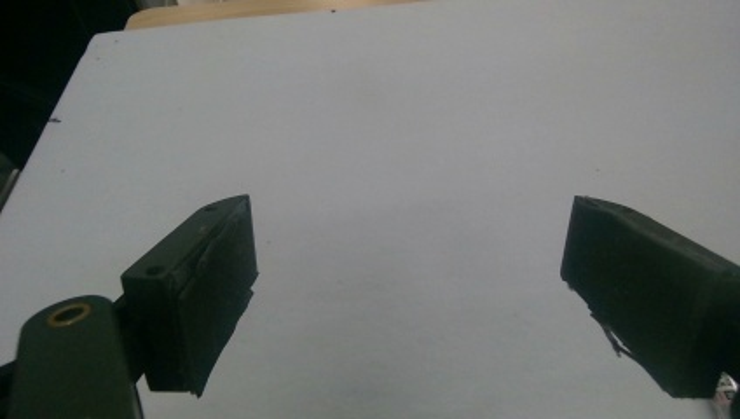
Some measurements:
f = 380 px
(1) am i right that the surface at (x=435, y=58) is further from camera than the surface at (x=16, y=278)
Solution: Yes
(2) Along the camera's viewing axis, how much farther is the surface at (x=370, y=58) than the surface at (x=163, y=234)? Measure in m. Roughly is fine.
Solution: 0.11 m
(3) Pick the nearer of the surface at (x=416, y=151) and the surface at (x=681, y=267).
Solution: The surface at (x=681, y=267)
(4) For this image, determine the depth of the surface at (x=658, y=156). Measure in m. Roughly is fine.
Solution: 0.22 m
